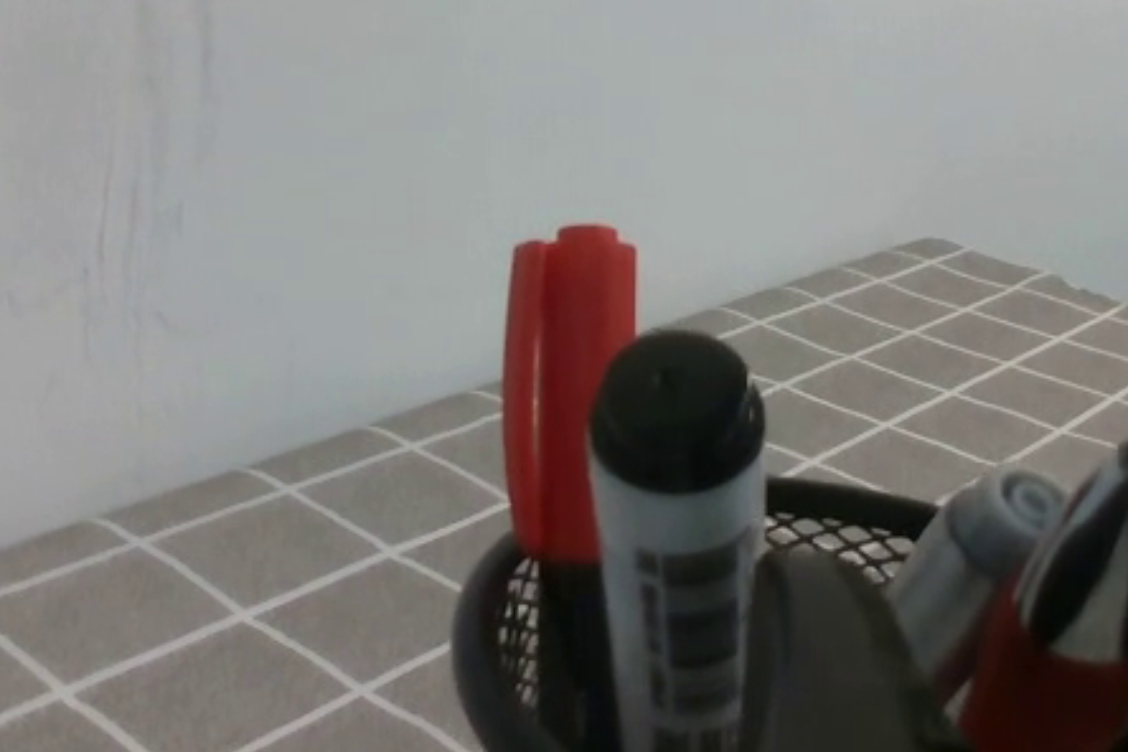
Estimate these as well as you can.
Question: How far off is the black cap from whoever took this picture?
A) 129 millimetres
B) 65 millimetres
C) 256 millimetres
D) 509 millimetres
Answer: A

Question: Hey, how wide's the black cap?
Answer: 14 millimetres

